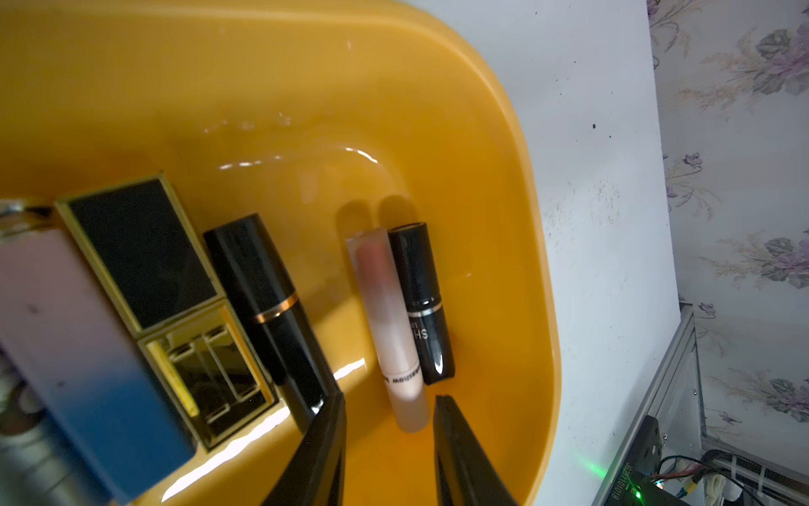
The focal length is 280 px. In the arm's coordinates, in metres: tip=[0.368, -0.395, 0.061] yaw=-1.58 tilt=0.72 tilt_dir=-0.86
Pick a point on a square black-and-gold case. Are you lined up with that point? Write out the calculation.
Square black-and-gold case: pixel (144, 250)
Where the gripper would land if lowered vertically: (346, 363)
Gap right in the image ≈ -0.067 m
Gap up in the image ≈ 0.050 m
Image right, in the arm's axes = (cos(yaw), sin(yaw)) = (cos(-1.58), sin(-1.58)) = (-0.009, -1.000)
Image up, in the arm's axes = (-sin(yaw), cos(yaw)) = (1.000, -0.009)
Move = gap right · image right + gap up · image up = -0.067 · (-0.009, -1.000) + 0.050 · (1.000, -0.009) = (0.051, 0.067) m
Goal = tip + move = (0.368, -0.395) + (0.051, 0.067) = (0.419, -0.328) m
Length of the move = √(0.051² + 0.067²) = 0.084 m
Lined up (within 0.02 m)? 0.084 ≥ 0.02, so no
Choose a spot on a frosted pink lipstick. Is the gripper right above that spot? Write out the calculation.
Frosted pink lipstick: pixel (388, 315)
Where the gripper would land if lowered vertically: (346, 363)
Gap right in the image ≈ 0.014 m
Gap up in the image ≈ 0.022 m
Image right, in the arm's axes = (cos(yaw), sin(yaw)) = (cos(-1.58), sin(-1.58)) = (-0.009, -1.000)
Image up, in the arm's axes = (-sin(yaw), cos(yaw)) = (1.000, -0.009)
Move = gap right · image right + gap up · image up = 0.014 · (-0.009, -1.000) + 0.022 · (1.000, -0.009) = (0.022, -0.014) m
Goal = tip + move = (0.368, -0.395) + (0.022, -0.014) = (0.390, -0.409) m
Length of the move = √(0.022² + (-0.014)²) = 0.026 m
Lined up (within 0.02 m)? 0.026 ≥ 0.02, so no
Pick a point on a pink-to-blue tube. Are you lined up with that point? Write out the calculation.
Pink-to-blue tube: pixel (65, 333)
Where the gripper would land if lowered vertically: (346, 363)
Gap right in the image ≈ -0.083 m
Gap up in the image ≈ 0.031 m
Image right, in the arm's axes = (cos(yaw), sin(yaw)) = (cos(-1.58), sin(-1.58)) = (-0.009, -1.000)
Image up, in the arm's axes = (-sin(yaw), cos(yaw)) = (1.000, -0.009)
Move = gap right · image right + gap up · image up = -0.083 · (-0.009, -1.000) + 0.031 · (1.000, -0.009) = (0.032, 0.083) m
Goal = tip + move = (0.368, -0.395) + (0.032, 0.083) = (0.400, -0.312) m
Length of the move = √(0.032² + 0.083²) = 0.089 m
Lined up (within 0.02 m)? 0.089 ≥ 0.02, so no
